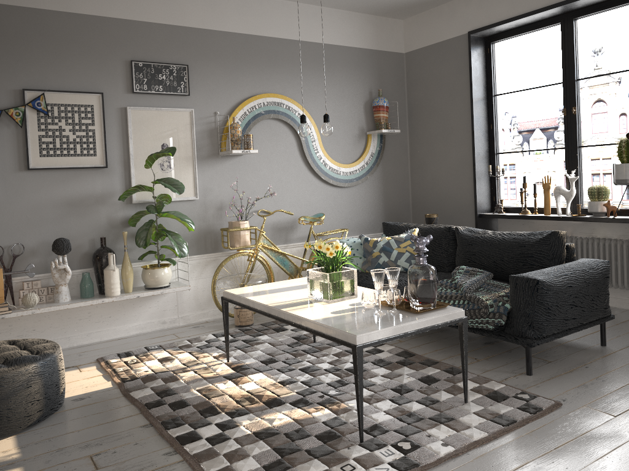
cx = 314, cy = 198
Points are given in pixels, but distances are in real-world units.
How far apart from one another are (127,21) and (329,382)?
130 inches

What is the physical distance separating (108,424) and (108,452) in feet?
1.07

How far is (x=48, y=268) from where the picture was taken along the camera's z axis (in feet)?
13.7

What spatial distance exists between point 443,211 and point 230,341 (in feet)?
9.36

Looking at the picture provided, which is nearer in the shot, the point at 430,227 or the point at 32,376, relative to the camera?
the point at 32,376

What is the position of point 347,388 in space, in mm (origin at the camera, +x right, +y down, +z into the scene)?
(187, 1084, 3093)

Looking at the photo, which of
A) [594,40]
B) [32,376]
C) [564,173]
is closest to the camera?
[32,376]

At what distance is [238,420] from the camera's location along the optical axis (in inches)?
108

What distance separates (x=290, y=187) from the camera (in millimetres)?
5389

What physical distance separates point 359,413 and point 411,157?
13.7 feet

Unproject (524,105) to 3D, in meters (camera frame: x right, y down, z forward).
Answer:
(15.42, -6.82, 39.96)

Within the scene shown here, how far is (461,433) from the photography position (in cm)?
249

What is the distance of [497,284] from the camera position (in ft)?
11.8

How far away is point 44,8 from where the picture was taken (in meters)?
4.17

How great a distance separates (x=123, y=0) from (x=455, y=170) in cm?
356

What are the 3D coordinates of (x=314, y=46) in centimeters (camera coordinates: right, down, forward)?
(0, -155, 555)

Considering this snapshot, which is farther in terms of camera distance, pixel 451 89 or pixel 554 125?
pixel 554 125

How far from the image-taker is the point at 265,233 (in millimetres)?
5234

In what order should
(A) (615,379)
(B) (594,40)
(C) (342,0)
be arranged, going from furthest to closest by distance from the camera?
1. (B) (594,40)
2. (C) (342,0)
3. (A) (615,379)

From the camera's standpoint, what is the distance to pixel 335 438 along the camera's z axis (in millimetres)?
2492

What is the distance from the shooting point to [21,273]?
4.08 meters

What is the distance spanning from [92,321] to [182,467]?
7.72 ft

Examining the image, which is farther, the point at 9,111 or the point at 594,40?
the point at 594,40
